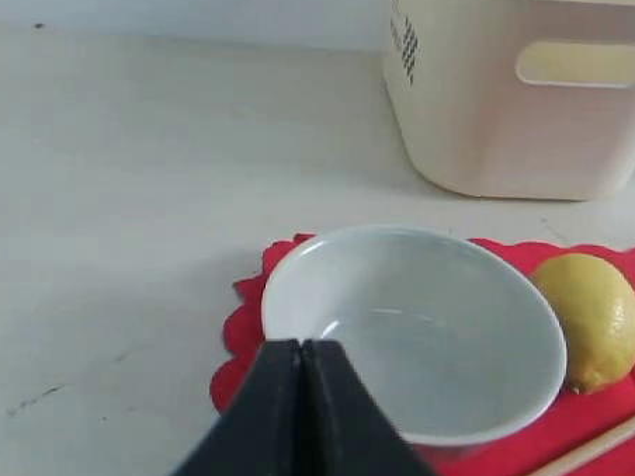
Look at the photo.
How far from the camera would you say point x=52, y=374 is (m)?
Around 0.319 meters
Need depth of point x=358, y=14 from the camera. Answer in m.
Around 0.624 meters
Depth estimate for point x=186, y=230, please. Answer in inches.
Around 16.1 inches
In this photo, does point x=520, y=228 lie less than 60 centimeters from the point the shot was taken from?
Yes
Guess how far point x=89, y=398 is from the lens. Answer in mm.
Around 310 millimeters
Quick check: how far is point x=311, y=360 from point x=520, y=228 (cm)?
Around 35.8 centimeters
